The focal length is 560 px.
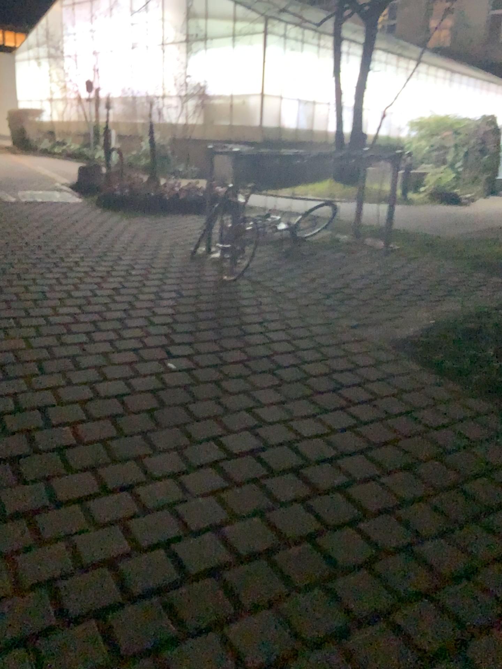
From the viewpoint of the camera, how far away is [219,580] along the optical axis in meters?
1.86

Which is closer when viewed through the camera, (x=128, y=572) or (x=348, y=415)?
(x=128, y=572)

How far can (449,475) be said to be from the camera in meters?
2.55

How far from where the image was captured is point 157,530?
2074 millimetres

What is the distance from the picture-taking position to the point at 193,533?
2.07 m

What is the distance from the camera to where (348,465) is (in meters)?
2.58

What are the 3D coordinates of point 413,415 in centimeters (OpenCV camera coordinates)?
(90, 49, 308)

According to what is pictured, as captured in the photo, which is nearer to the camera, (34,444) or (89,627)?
(89,627)

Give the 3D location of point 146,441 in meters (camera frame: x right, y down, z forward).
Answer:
(-0.50, 0.55, 2.68)

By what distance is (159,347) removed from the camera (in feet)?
12.4

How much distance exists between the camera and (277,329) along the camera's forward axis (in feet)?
14.1

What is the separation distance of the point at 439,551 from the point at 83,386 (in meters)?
2.01

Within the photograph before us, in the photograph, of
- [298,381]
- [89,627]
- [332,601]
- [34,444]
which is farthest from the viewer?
[298,381]

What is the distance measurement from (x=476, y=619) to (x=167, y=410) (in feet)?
5.73

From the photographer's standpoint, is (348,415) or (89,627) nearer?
(89,627)

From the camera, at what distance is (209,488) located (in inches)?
92.4

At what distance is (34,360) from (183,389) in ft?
3.09

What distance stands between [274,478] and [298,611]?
28.7 inches

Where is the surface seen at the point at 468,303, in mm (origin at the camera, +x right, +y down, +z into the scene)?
(1858, -205, 4766)

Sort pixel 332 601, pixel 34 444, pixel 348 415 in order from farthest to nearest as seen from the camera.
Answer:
pixel 348 415 > pixel 34 444 > pixel 332 601

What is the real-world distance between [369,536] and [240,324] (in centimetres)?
242

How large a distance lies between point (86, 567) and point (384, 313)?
11.1 feet

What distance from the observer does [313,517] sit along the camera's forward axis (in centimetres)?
221
